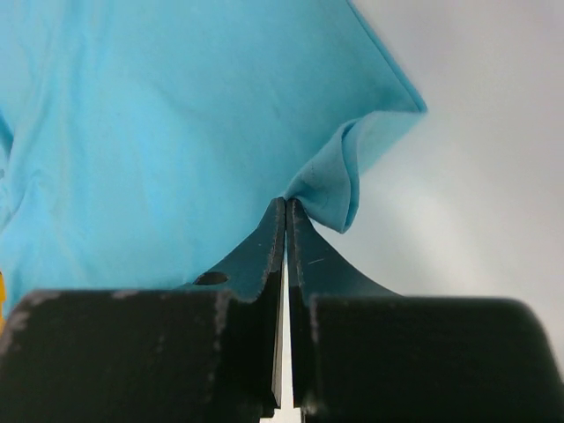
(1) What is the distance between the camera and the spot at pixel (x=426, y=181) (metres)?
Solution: 0.22 m.
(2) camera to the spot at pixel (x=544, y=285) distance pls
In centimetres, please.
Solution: 21 cm.
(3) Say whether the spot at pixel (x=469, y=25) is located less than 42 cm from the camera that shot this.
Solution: Yes.
